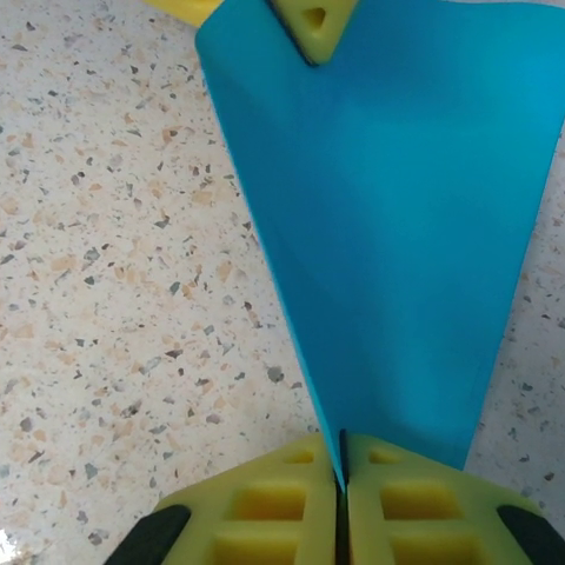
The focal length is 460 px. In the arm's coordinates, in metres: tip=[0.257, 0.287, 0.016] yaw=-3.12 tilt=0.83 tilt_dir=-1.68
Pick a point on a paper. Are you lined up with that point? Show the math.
Paper: at (392, 161)
Where the gripper would land if lowered vertically: (336, 458)
Offset right in the image ≈ 0.015 m
Offset up in the image ≈ 0.073 m
Image right, in the arm's axes = (cos(yaw), sin(yaw)) = (cos(-3.12), sin(-3.12)) = (-1.000, -0.022)
Image up, in the arm's axes = (-sin(yaw), cos(yaw)) = (0.022, -1.000)
Move = offset right * image right + offset up * image up = 0.015 * (-1.000, -0.022) + 0.073 * (0.022, -1.000) = (-0.013, -0.073) m
Target = tip + move = (0.257, 0.287) + (-0.013, -0.073) = (0.244, 0.214) m
Distance to move = sqrt((-0.013)^2 + (-0.073)^2) = 0.074 m
Lined up (within 0.02 m)? 0.074 >= 0.02, so no
